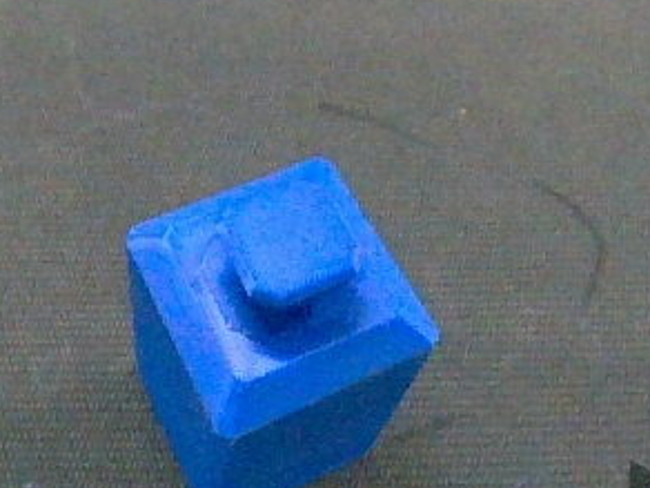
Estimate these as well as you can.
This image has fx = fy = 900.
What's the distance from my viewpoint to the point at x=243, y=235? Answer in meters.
0.15 m

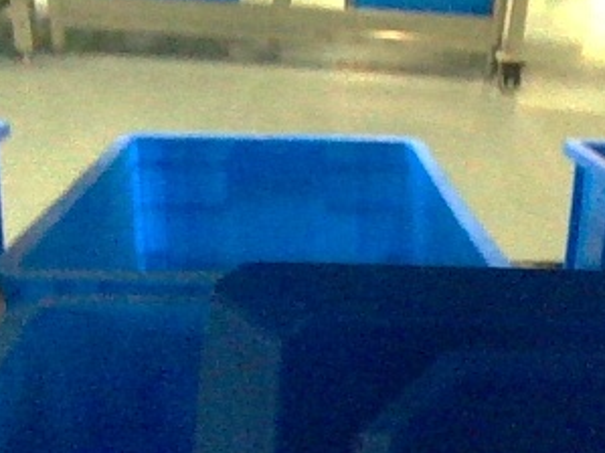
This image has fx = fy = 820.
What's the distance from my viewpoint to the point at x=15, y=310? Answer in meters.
0.46 m

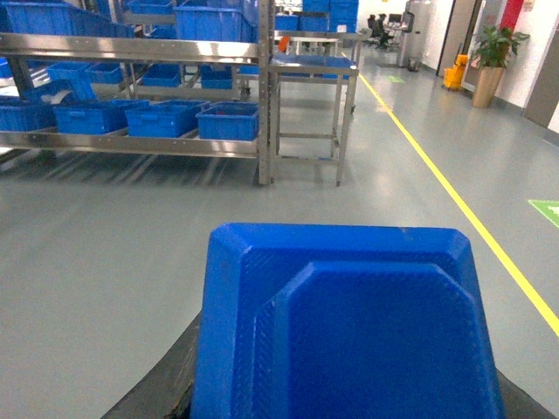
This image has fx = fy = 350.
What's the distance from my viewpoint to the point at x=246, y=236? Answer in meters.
0.06 m

